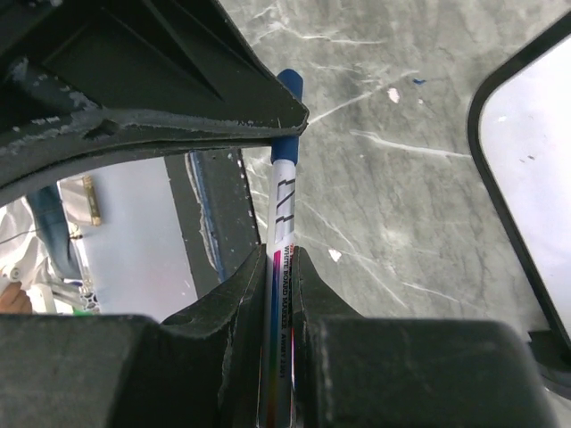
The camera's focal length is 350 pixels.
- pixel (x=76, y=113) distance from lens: 77 millimetres
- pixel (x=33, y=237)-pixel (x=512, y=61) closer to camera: pixel (x=512, y=61)
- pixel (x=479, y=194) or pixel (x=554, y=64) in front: pixel (x=554, y=64)
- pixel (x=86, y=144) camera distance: 89 millimetres
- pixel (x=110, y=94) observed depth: 92 millimetres
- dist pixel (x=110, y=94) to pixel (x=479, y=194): 158 millimetres
